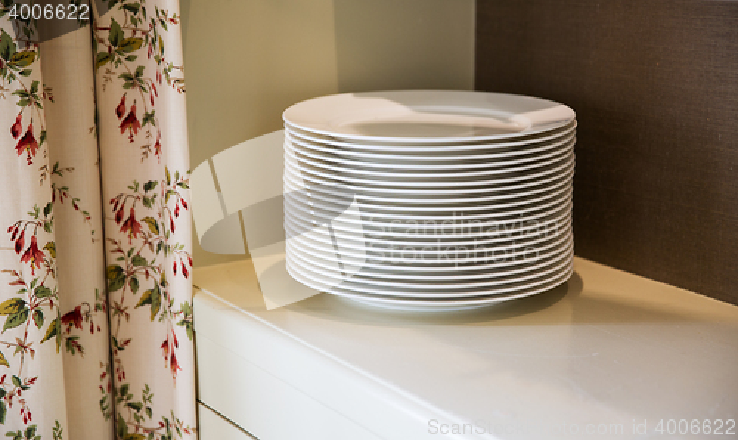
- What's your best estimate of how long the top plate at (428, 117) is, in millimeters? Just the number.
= 287
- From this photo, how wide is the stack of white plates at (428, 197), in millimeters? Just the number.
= 254
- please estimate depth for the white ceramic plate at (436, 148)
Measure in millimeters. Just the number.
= 943
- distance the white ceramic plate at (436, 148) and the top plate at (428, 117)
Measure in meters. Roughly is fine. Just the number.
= 0.17
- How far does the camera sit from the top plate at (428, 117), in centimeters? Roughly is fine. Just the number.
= 110
